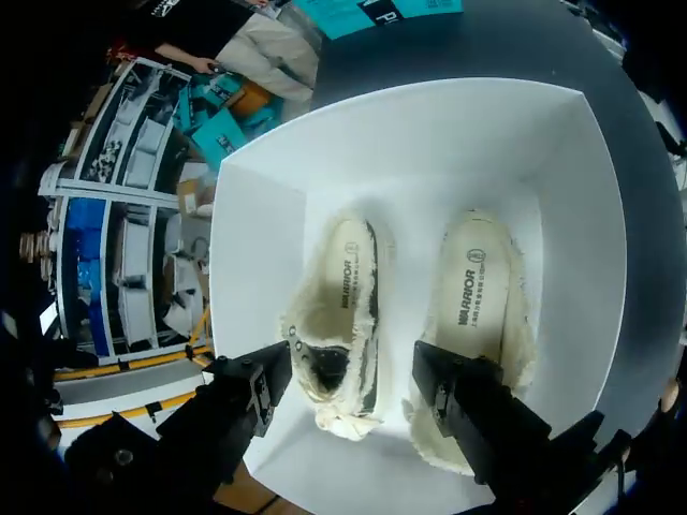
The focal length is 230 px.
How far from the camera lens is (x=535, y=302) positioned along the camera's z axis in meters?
0.166

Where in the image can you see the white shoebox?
(258,259)

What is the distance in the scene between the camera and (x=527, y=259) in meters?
0.175

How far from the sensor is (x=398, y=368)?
0.748ft
